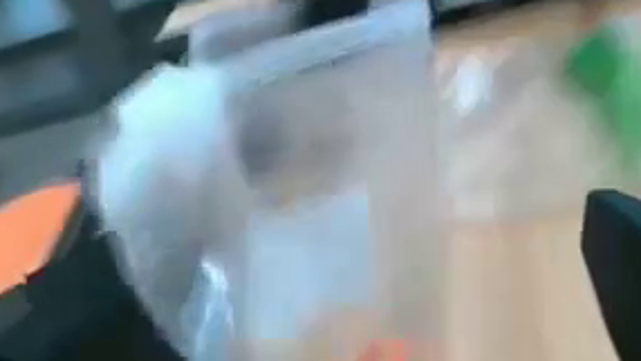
Prompt: Do you think the spot at pixel (x=7, y=272) or the spot at pixel (x=615, y=43) is closer to the camera?
Response: the spot at pixel (x=615, y=43)

Prompt: does the spot at pixel (x=115, y=1) sit further than 70 inches away from the lens
Reply YES or NO.
Response: NO

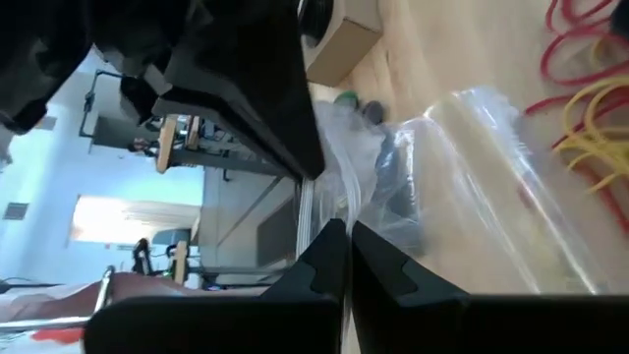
Prompt: Do you think the spot at pixel (x=60, y=156) or the spot at pixel (x=534, y=270) is closer to the camera?
Response: the spot at pixel (x=534, y=270)

Prompt: does the spot at pixel (x=127, y=214) sit further than 270 inches away from the lens
Reply YES or NO.
Response: NO

